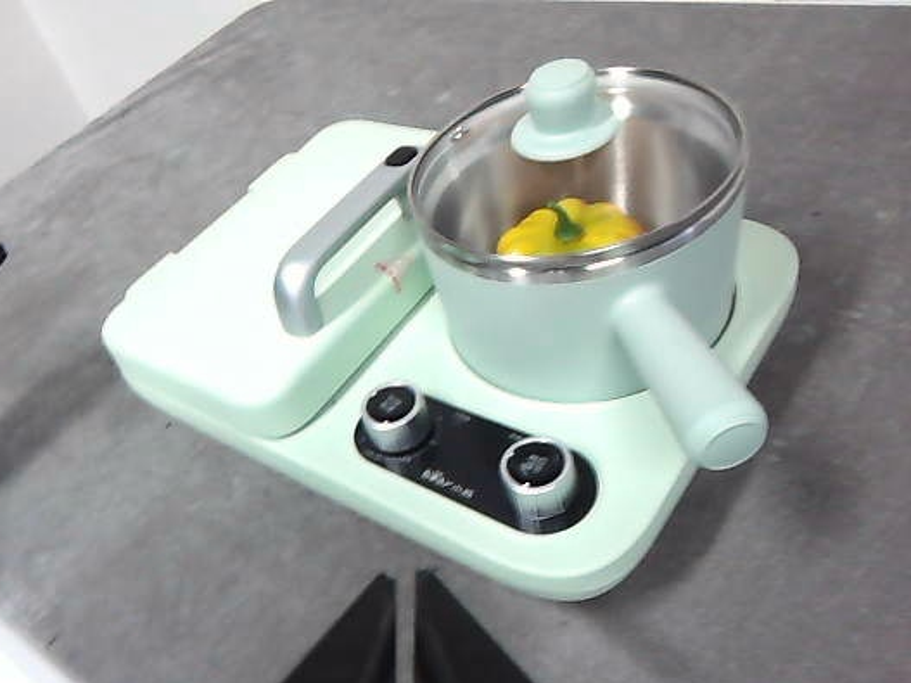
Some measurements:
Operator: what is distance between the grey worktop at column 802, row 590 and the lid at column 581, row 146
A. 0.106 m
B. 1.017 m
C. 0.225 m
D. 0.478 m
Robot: C.
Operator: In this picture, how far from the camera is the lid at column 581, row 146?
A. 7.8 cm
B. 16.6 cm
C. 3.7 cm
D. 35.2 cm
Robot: D.
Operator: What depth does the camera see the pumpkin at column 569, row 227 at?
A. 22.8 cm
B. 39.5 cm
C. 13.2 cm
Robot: B.
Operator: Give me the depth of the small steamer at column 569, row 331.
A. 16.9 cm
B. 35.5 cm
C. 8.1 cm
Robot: B.
